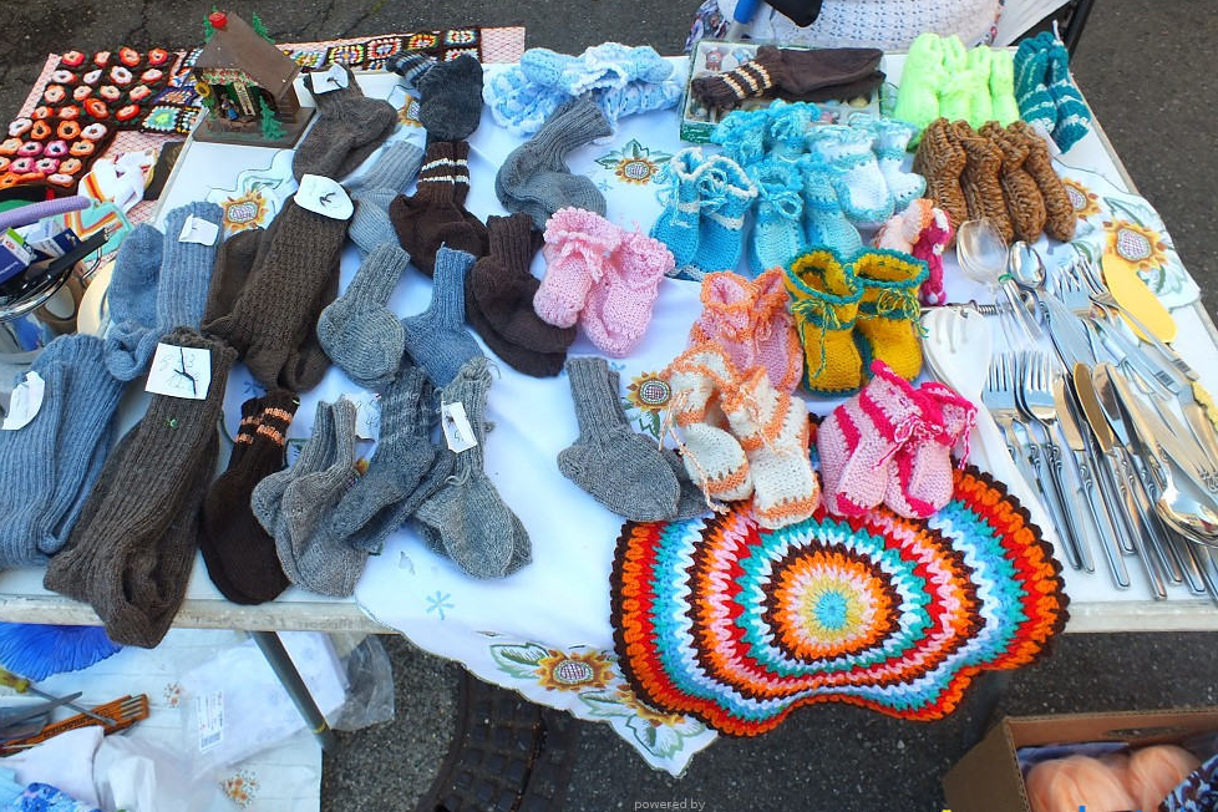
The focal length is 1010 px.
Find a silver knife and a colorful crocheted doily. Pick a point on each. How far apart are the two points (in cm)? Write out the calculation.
Silver knife: pixel (1089, 477), depth ≈ 84.6 cm
Colorful crocheted doily: pixel (833, 608), depth ≈ 81.5 cm
Difference across the image ≈ 24.5 cm
Depth difference = 84.6 - 81.5 = 3.1 cm
Straight-line distance = √(difference across the image² + depth difference²) = √(24.5² + 3.1²) = 24.7 cm
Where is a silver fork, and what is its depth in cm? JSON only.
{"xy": [1051, 451], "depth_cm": 86.0}
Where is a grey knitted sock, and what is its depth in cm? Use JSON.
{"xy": [30, 478], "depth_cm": 86.7}
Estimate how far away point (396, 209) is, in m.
1.100
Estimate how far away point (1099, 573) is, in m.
0.812
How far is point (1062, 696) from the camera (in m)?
1.221
